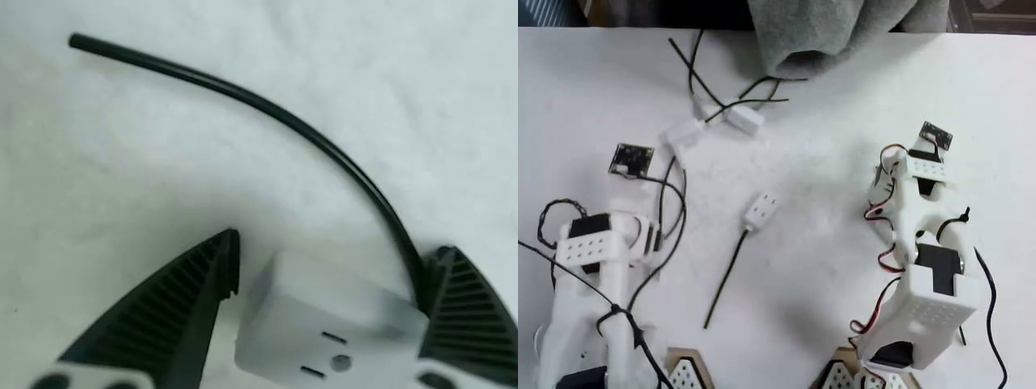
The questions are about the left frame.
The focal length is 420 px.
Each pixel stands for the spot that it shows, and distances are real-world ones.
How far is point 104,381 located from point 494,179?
0.10 m

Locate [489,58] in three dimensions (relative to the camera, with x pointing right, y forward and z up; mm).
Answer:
(55, 100, 32)

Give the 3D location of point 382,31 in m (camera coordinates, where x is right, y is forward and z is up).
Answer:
(0.029, 0.100, 0.039)

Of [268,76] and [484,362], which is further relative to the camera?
[268,76]

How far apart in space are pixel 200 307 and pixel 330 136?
2.11 inches

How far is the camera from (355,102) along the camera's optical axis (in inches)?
4.19

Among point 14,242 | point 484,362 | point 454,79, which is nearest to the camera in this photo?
point 484,362

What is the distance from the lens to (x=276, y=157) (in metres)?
0.11

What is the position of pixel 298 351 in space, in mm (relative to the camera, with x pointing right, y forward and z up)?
(10, 111, -41)

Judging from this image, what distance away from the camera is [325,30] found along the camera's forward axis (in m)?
0.10

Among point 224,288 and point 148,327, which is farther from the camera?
point 224,288

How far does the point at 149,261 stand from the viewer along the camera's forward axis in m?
0.13

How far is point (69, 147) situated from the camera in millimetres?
117

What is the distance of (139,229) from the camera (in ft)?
0.41

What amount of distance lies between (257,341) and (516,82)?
0.09 metres

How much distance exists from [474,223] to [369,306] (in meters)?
0.04

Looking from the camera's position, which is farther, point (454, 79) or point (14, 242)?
point (14, 242)

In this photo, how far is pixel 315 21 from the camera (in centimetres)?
10.0

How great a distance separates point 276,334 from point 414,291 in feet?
0.15

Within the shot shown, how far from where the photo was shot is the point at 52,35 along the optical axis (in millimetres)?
107

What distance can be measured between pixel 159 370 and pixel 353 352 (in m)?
0.05

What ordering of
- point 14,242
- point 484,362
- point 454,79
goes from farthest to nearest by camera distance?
1. point 14,242
2. point 454,79
3. point 484,362

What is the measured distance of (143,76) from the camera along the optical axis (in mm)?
108
